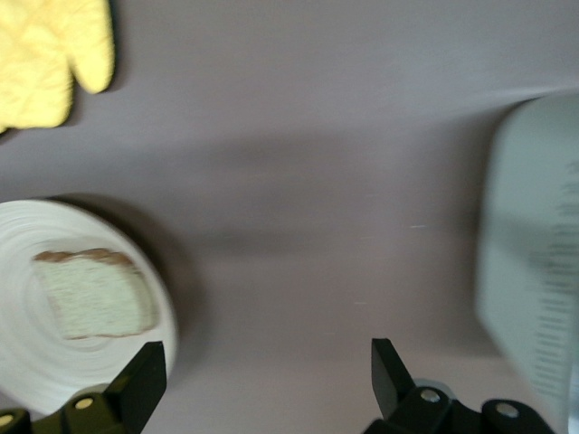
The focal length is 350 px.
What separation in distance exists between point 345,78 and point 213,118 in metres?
0.144

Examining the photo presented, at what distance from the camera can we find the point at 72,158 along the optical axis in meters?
0.414

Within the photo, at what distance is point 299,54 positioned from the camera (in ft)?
1.135

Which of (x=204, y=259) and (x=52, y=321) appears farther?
(x=52, y=321)

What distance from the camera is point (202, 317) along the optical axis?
1.471ft

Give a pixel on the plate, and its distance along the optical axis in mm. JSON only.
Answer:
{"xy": [19, 370], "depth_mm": 483}

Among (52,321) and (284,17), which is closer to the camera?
(284,17)

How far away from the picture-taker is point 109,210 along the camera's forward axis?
0.426 meters

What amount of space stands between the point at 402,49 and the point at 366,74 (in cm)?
3.9

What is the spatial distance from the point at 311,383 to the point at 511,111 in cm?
38.5

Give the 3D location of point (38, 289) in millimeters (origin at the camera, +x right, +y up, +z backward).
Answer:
(-332, -94, -454)

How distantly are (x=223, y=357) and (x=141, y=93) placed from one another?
0.338 metres

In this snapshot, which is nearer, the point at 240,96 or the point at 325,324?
the point at 240,96

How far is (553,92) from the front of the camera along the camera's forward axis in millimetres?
321

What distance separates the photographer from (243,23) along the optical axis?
34.6 cm

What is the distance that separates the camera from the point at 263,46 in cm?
34.9

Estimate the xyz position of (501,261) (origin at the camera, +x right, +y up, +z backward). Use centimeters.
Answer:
(18.6, -3.8, -30.7)

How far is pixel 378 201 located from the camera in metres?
0.374
